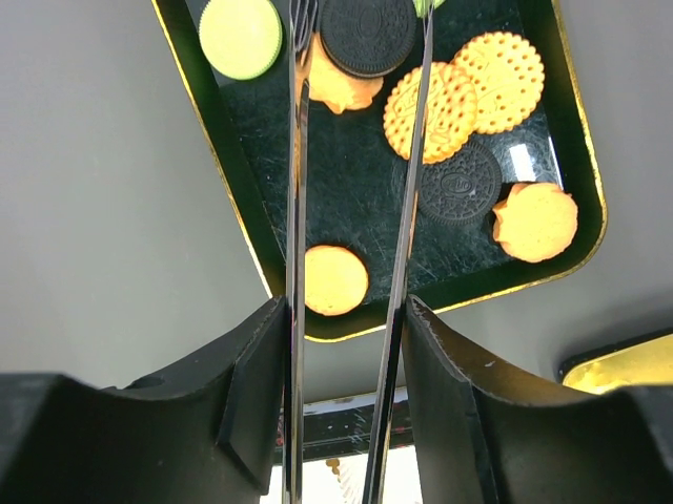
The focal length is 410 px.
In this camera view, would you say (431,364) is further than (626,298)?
No

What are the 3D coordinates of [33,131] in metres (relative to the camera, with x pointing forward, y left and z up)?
(0.253, 0.193, 0.076)

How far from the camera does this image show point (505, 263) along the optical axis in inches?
9.18

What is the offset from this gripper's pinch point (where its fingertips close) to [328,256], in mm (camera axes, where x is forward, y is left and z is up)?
(86, 9, 17)

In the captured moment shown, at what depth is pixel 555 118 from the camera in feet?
0.688

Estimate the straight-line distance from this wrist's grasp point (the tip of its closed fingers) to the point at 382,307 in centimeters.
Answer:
9.7

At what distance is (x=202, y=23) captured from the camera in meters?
0.215

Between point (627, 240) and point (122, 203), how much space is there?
300 millimetres

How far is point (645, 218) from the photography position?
223 millimetres

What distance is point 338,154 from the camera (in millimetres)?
232

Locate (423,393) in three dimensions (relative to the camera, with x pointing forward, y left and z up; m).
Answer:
(0.103, -0.021, -0.035)

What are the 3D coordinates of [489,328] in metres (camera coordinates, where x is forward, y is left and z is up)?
(0.247, -0.089, -0.046)

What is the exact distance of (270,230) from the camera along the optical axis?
0.803 feet

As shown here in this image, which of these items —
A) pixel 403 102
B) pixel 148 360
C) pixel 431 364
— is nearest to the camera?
pixel 431 364

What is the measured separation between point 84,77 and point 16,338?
190 mm

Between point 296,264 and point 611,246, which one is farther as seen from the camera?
point 611,246

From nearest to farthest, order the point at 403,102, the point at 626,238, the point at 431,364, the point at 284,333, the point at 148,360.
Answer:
the point at 431,364 < the point at 284,333 < the point at 403,102 < the point at 626,238 < the point at 148,360

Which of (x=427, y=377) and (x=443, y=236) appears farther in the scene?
(x=443, y=236)

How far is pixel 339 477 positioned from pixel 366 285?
0.118m

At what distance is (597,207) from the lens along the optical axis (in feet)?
0.670

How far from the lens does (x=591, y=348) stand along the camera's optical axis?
0.796 ft

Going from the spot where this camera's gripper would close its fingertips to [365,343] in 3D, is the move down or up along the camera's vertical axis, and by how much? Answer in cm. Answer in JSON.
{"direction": "down", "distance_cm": 3.8}

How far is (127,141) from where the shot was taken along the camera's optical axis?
0.248m

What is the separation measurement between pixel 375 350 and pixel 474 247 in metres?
0.088

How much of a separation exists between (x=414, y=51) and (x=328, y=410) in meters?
0.214

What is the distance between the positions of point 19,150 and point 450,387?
302mm

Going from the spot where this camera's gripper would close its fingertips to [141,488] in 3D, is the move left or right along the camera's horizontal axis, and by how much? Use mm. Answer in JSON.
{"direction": "left", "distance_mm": 26}
